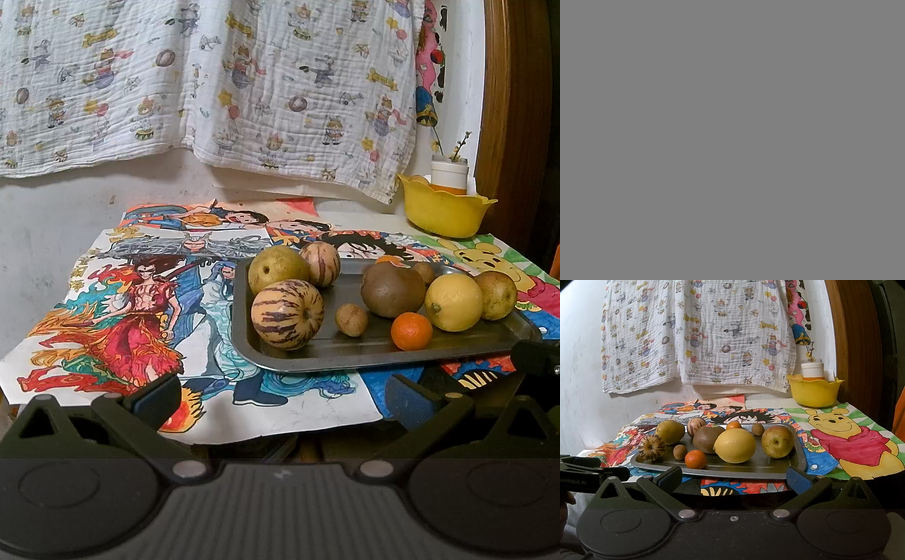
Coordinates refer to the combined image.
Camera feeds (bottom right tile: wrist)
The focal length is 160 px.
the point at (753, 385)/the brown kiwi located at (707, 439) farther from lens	the point at (753, 385)
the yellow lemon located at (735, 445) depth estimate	23.1 cm
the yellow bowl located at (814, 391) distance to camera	45.3 cm
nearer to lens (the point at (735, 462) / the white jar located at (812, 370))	the point at (735, 462)
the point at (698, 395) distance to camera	68.0 cm
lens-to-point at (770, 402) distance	61.2 cm
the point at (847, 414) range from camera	40.7 cm
